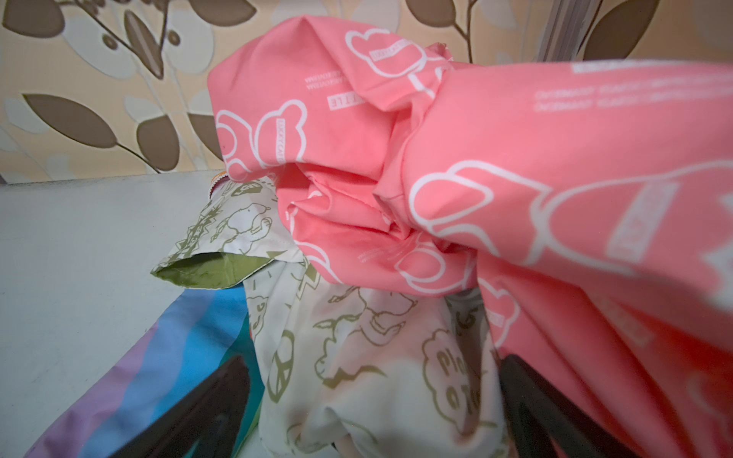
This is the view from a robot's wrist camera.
### In terms of distance to the camera, which is greater: pixel (297, 87) or the rainbow-striped cloth seen at (166, 357)?
the rainbow-striped cloth seen at (166, 357)

### distance from camera to pixel (373, 140)?
0.111 m

### I need to know which is nearer the camera, the pink white-printed cloth seen at (495, 158) or pixel (611, 33).
the pink white-printed cloth seen at (495, 158)

### checking depth order, pixel (349, 142) or pixel (167, 20) nearer the camera?
pixel (349, 142)

### How far is pixel (111, 88) from where the picture was taken?
0.374 m

### Say the depth of pixel (171, 112).
0.406 m

